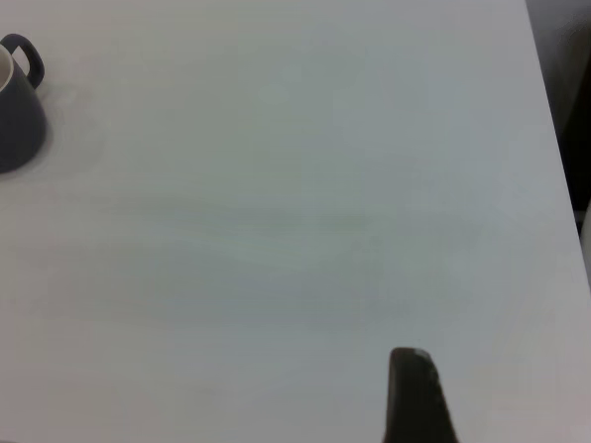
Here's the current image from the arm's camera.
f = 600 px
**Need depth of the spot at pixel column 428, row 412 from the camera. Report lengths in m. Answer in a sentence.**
The z-distance from the camera to the spot at pixel column 428, row 412 is 0.098 m.

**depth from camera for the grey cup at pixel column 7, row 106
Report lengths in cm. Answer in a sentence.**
Looking through the camera, the grey cup at pixel column 7, row 106 is about 48.1 cm away.

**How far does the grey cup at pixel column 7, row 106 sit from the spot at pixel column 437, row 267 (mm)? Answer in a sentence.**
The segment joining the spot at pixel column 437, row 267 and the grey cup at pixel column 7, row 106 has a length of 369 mm.

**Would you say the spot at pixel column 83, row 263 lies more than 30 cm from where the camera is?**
yes

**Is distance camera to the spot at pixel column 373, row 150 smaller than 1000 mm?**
yes

